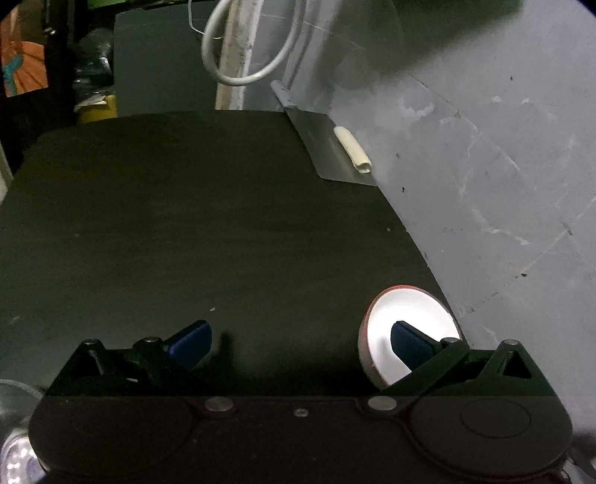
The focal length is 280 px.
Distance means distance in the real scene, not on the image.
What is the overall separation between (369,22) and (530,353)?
431mm

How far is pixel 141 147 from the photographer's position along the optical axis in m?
0.27

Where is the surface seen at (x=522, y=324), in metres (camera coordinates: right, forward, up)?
(0.186, 0.173, -0.058)

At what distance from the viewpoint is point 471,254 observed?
0.728 ft

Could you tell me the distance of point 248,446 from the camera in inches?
1.72

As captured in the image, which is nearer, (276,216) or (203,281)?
(203,281)

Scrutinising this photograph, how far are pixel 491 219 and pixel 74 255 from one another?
1.173 feet

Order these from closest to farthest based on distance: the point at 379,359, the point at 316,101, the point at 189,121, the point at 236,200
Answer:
the point at 379,359
the point at 236,200
the point at 189,121
the point at 316,101

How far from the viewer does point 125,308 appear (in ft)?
0.56

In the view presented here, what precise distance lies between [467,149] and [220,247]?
23.6 cm

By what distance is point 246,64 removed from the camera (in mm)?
511

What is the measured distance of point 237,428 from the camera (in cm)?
4.9

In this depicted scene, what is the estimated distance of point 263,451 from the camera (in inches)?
1.66

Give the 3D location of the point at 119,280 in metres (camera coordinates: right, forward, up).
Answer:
(-0.139, 0.180, -0.019)

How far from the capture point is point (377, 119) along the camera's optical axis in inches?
12.36

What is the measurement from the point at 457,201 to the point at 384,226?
0.282 ft

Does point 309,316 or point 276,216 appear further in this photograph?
point 276,216

